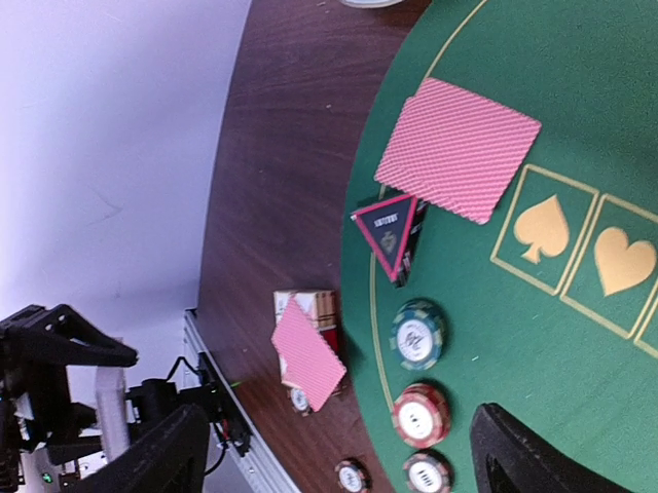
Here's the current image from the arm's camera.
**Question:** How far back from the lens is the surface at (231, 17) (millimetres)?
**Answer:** about 470 millimetres

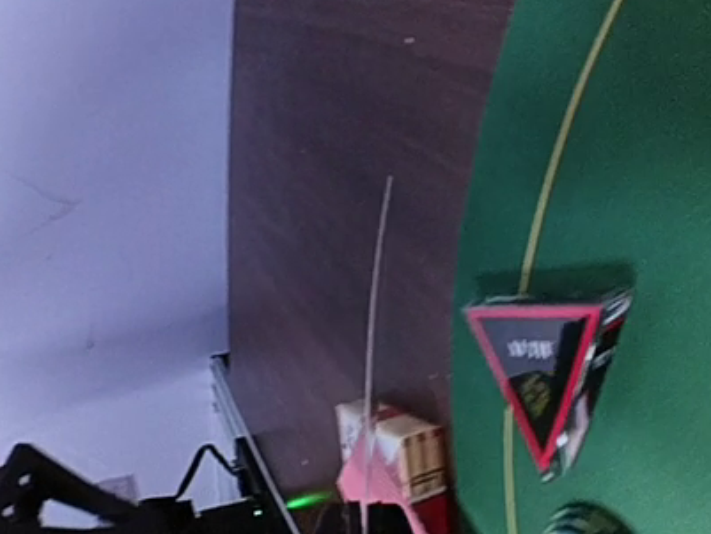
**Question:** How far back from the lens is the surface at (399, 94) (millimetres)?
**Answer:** about 245 millimetres

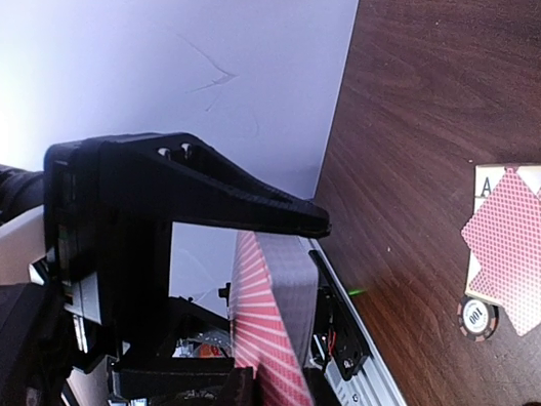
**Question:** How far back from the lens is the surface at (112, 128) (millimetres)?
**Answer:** about 487 millimetres

